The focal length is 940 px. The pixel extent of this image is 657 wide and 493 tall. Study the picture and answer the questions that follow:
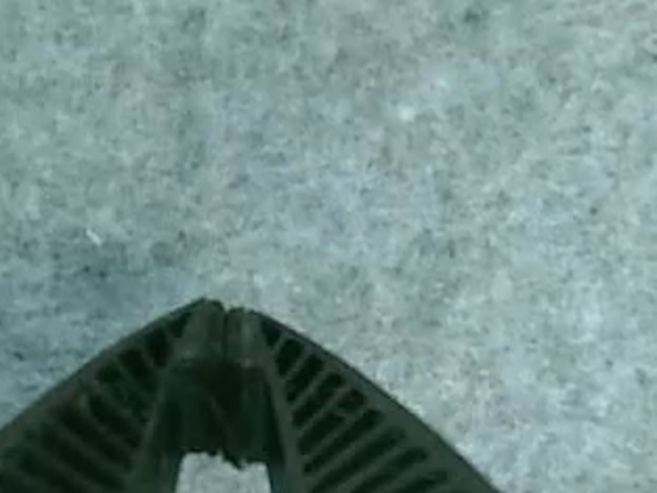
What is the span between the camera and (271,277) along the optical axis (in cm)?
13.9

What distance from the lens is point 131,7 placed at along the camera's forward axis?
13.6cm

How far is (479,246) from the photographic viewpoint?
0.471 ft

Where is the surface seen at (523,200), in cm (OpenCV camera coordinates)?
(3.0, -0.7, 14.5)

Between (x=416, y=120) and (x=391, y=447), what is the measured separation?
58 mm

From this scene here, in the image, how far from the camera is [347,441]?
0.103 metres

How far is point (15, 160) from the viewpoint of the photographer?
134mm

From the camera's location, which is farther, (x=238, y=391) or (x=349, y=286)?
(x=349, y=286)

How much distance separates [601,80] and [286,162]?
5.1cm

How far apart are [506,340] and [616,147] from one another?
0.112ft

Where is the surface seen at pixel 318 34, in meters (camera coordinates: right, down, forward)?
(-0.002, -0.032, 0.140)

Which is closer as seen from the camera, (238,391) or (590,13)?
(238,391)

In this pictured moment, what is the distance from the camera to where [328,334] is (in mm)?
140

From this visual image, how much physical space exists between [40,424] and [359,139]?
0.064 metres

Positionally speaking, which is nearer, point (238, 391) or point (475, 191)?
point (238, 391)

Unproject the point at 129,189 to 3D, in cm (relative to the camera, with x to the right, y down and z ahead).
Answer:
(-2.9, -0.8, 13.6)

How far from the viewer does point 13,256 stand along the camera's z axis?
0.441 feet

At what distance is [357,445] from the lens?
10.0cm

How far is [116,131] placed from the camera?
136mm

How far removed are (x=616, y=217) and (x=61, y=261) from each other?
83mm
